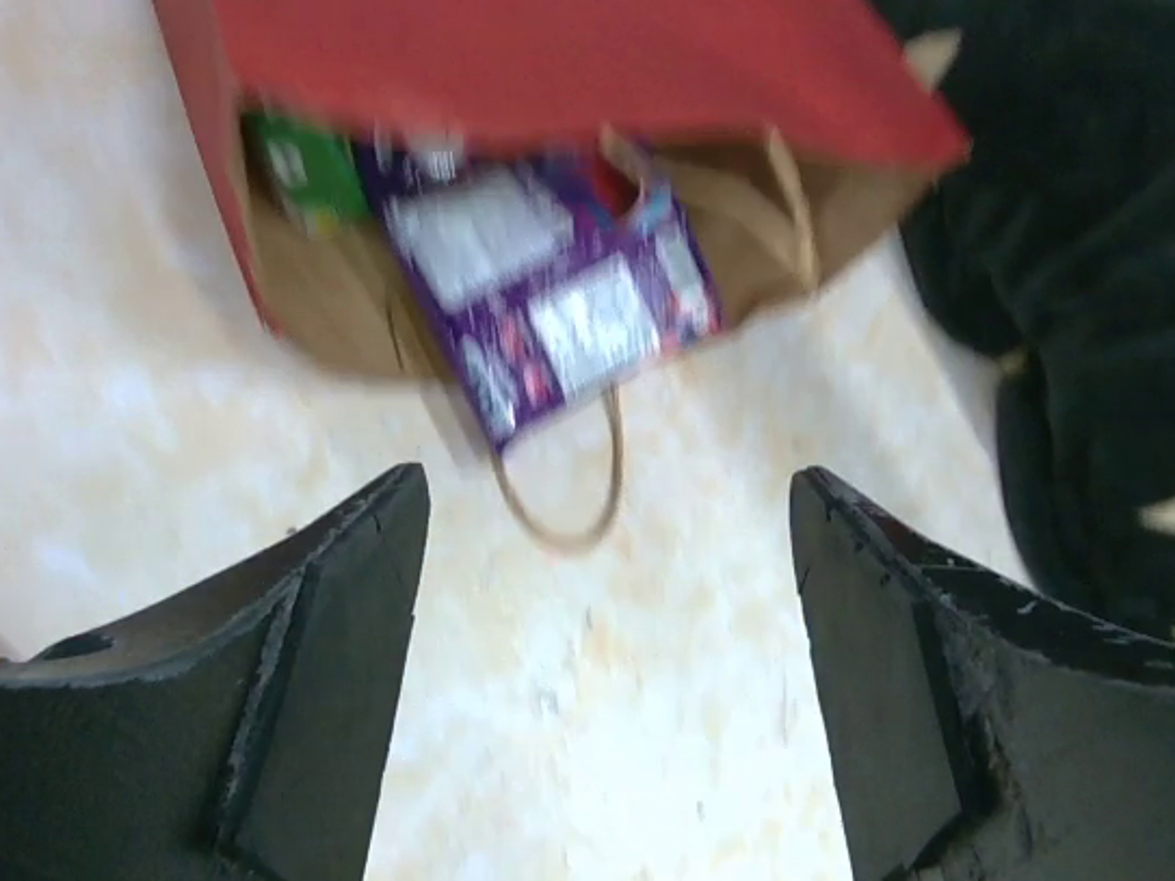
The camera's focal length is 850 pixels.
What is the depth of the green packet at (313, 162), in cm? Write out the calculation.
Physical size ≈ 3.6 cm
Edges: (271, 186), (348, 143)
Size in the image = √((348 − 271)² + (186 − 143)²) = 88 px
Distance = focal length × physical size / size in the image = 850 × 3.6 / 88 = 34.8 cm
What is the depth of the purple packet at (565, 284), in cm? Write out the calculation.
Physical size ≈ 11.7 cm
Edges: (507, 165), (613, 383)
Size in the image = √((613 − 507)² + (383 − 165)²) = 242 px
Distance = focal length × physical size / size in the image = 850 × 11.7 / 242 = 41.1 cm
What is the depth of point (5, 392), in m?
0.316
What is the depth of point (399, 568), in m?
0.132
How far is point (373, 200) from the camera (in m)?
0.389
